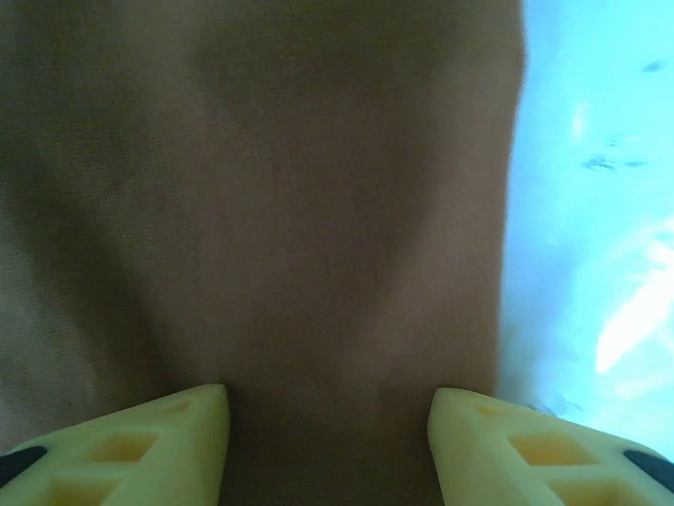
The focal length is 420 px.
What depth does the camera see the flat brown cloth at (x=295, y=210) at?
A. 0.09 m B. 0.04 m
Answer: A.
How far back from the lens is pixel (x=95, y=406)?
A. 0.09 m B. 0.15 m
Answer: A.
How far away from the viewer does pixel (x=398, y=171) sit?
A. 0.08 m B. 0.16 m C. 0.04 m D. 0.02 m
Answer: A.
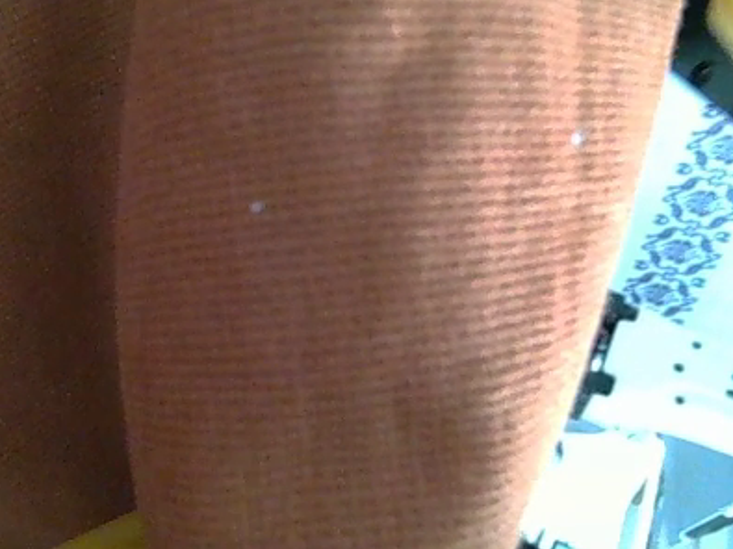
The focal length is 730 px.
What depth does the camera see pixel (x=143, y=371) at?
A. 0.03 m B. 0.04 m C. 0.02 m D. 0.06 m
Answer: D.
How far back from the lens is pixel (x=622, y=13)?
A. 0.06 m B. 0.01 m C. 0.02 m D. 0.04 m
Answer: A.
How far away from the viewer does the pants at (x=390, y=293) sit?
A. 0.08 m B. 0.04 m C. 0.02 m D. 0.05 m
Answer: D.
